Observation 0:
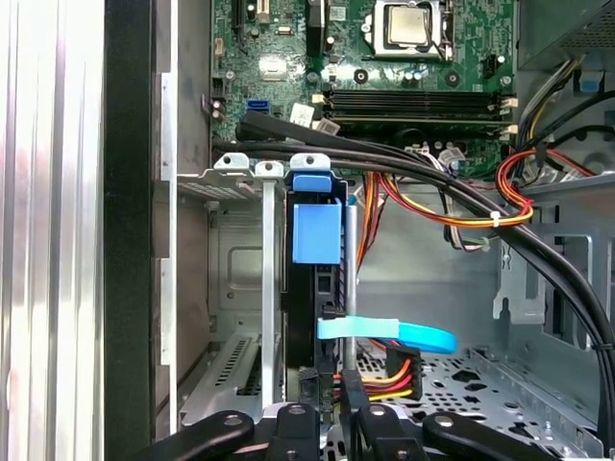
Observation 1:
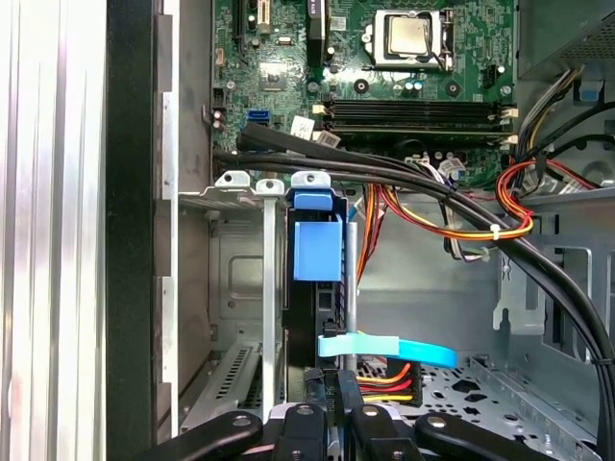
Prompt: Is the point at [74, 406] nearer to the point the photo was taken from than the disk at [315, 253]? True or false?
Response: False

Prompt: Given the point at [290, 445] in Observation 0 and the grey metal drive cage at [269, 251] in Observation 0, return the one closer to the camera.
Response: The point at [290, 445] in Observation 0

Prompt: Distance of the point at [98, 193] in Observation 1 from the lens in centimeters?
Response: Approximately 32.7 centimeters

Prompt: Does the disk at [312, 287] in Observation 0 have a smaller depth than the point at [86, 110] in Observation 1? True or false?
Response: True

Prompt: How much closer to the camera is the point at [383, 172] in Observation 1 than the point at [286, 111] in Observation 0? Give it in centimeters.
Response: 6.5 centimeters

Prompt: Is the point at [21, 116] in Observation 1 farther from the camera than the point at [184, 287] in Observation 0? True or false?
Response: True

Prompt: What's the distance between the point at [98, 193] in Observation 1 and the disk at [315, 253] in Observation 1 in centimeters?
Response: Approximately 24.7 centimeters

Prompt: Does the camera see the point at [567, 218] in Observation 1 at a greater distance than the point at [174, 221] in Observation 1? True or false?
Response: True

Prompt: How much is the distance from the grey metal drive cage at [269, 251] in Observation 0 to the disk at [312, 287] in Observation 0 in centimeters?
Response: Approximately 2.6 centimeters

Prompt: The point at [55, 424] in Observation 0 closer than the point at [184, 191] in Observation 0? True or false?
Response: False

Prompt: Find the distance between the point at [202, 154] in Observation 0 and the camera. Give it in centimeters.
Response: Approximately 28.6 centimeters

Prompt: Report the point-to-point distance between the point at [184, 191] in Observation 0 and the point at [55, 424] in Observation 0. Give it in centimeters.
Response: Approximately 25.6 centimeters

